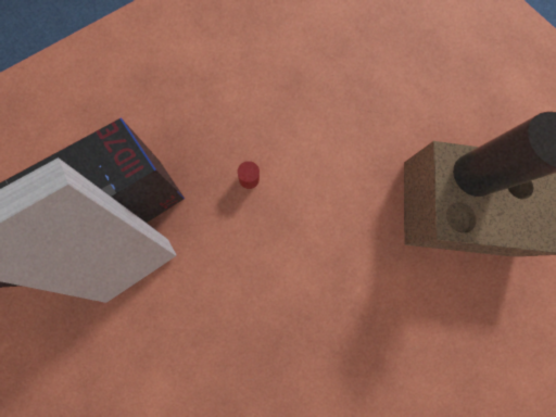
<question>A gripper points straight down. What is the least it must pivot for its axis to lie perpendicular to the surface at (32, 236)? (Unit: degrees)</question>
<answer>73</answer>
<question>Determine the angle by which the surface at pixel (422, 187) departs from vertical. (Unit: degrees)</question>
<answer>0</answer>
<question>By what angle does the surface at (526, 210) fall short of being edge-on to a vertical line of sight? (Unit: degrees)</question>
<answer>90</answer>
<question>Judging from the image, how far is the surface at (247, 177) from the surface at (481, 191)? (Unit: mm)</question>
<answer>194</answer>
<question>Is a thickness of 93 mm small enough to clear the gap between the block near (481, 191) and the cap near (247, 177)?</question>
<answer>yep</answer>
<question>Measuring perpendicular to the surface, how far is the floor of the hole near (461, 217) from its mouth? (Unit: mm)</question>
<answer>8</answer>
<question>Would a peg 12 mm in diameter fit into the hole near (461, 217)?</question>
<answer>yep</answer>
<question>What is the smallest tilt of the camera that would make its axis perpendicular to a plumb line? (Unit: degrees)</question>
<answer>77</answer>
